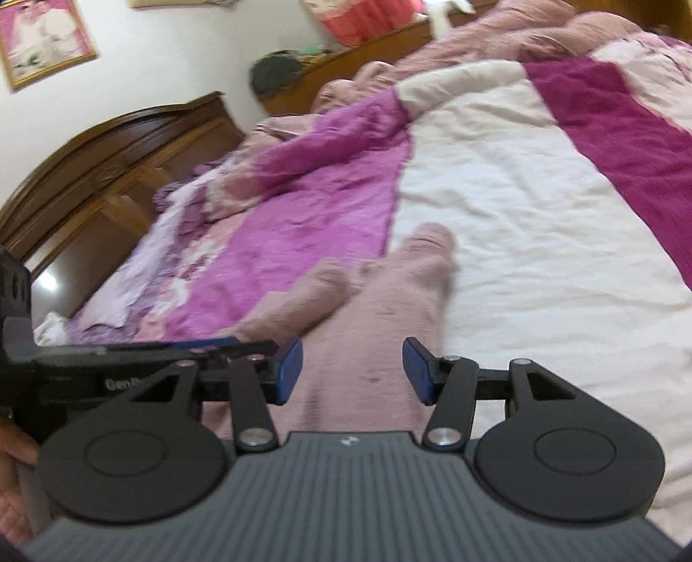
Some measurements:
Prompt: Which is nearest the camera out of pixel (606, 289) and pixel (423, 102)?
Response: Looks like pixel (606, 289).

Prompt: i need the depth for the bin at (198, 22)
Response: I'd need a view that shows the bin, and this one doesn't.

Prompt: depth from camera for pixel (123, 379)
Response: Close to 104 mm.

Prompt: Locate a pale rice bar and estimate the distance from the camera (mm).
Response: The camera can't see the pale rice bar from here.

